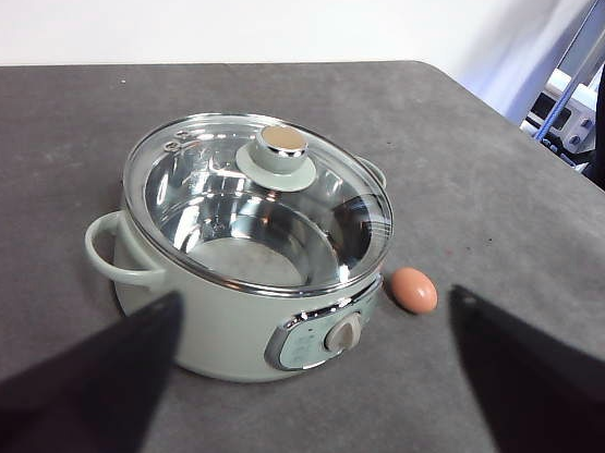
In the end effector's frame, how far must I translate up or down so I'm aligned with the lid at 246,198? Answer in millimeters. The gripper's vertical error to the lid at 246,198, expressed in its own frame, is 105 millimeters down.
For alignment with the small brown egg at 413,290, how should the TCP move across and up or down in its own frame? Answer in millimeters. You'd move 110 millimeters to the right and 215 millimeters down.
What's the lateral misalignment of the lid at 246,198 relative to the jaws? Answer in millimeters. 73 millimeters to the left, more or less.
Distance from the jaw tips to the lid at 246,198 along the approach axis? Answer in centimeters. Estimated 37.4 centimeters.
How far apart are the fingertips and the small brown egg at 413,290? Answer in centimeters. 44.6 centimeters in a straight line.
